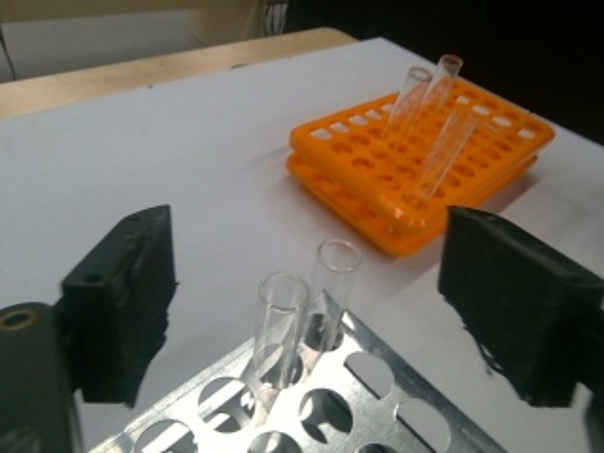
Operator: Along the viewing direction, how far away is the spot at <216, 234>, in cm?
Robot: About 28.2 cm.
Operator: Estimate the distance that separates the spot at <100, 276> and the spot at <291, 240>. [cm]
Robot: About 22.8 cm.
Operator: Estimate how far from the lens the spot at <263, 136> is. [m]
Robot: About 0.383 m.
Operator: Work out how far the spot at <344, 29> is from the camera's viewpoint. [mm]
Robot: About 1441 mm.
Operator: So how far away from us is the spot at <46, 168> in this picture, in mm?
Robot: About 292 mm.
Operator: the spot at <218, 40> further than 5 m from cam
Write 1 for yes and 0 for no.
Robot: 0
